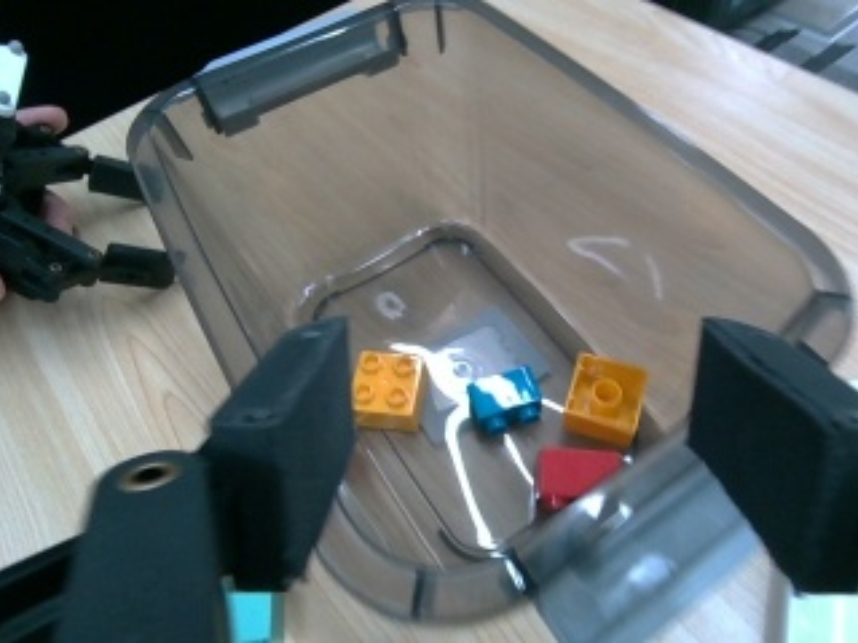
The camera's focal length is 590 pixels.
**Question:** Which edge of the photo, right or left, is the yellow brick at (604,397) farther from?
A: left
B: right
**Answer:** A: left

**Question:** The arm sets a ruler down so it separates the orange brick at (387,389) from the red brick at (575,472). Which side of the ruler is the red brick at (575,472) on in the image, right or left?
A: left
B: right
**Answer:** B: right

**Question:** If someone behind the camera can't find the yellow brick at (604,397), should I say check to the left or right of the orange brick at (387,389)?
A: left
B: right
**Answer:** B: right

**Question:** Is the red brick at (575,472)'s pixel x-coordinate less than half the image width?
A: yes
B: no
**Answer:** B: no

